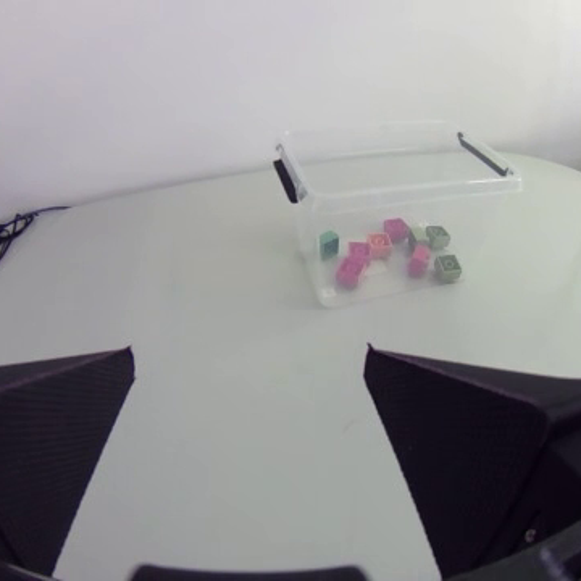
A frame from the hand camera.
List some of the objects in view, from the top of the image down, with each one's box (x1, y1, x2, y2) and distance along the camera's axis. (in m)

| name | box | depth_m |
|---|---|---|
| clear plastic box | [278, 121, 523, 307] | 0.511 |
| pink cube | [384, 218, 410, 244] | 0.375 |
| teal cube | [426, 226, 450, 250] | 0.395 |
| teal cube | [320, 231, 339, 260] | 0.381 |
| pink cube | [368, 232, 392, 258] | 0.390 |
| pink cube | [408, 244, 431, 278] | 0.423 |
| pink cube | [336, 255, 366, 289] | 0.416 |
| green cube | [434, 255, 462, 282] | 0.441 |

